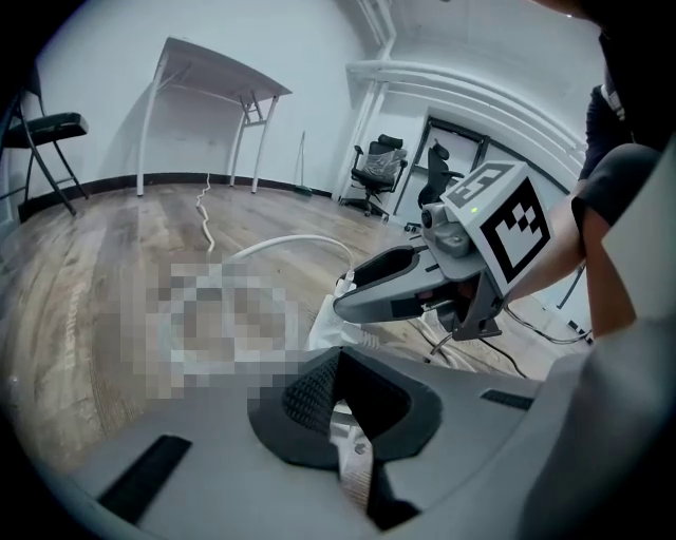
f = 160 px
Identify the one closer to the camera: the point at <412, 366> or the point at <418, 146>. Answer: the point at <412, 366>
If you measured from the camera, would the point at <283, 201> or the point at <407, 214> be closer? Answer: the point at <283, 201>
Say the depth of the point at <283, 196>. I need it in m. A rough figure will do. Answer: about 1.3 metres
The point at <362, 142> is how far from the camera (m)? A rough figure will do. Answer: about 2.0 metres
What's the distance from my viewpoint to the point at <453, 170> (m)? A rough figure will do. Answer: about 1.9 metres
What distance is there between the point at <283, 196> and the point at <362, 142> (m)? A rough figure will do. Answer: about 1.6 metres
